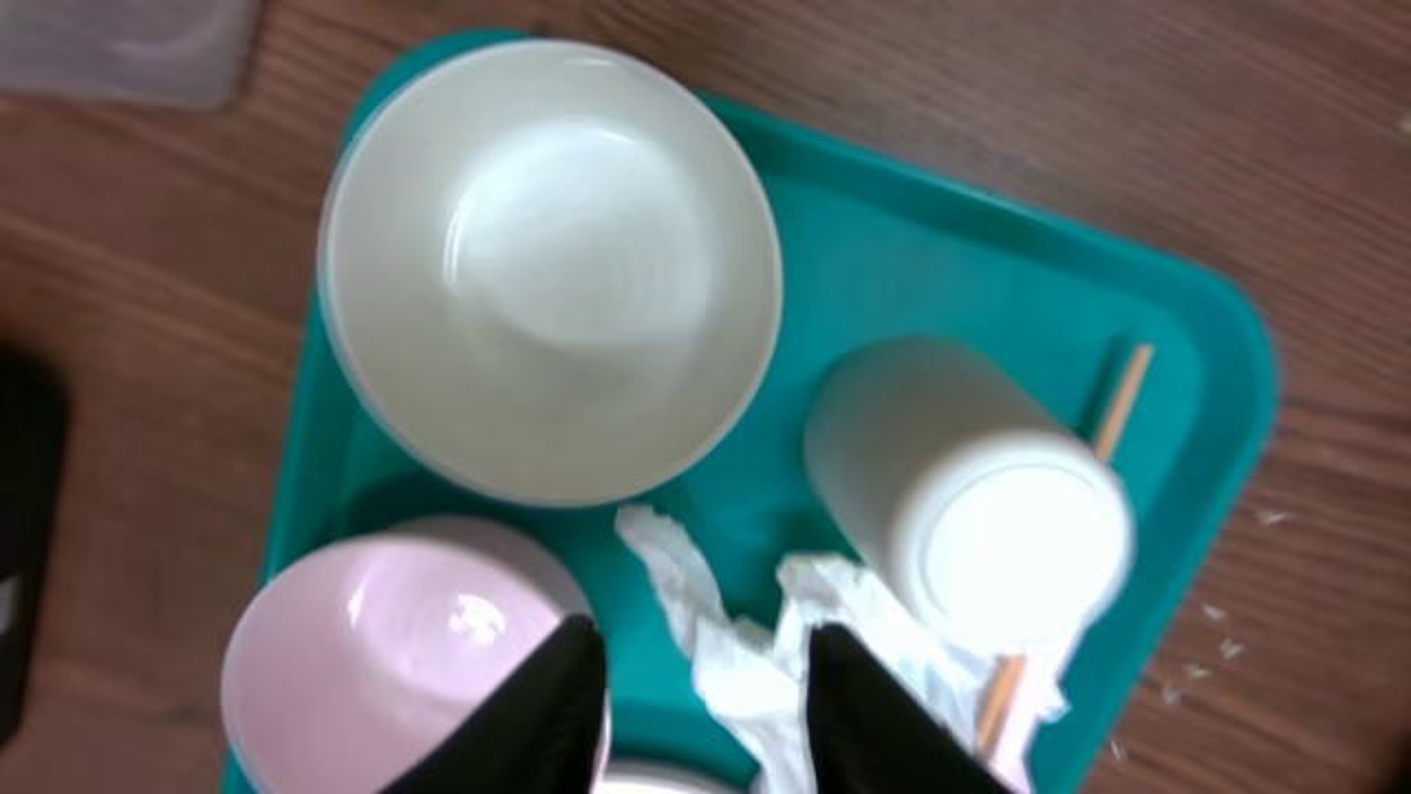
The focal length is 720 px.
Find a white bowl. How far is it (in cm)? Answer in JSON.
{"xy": [552, 279], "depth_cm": 22.5}
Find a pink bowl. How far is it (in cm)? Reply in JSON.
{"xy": [400, 620], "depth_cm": 25.9}
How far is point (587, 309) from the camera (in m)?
0.23
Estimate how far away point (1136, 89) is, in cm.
22.2
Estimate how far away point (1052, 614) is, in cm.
17.1
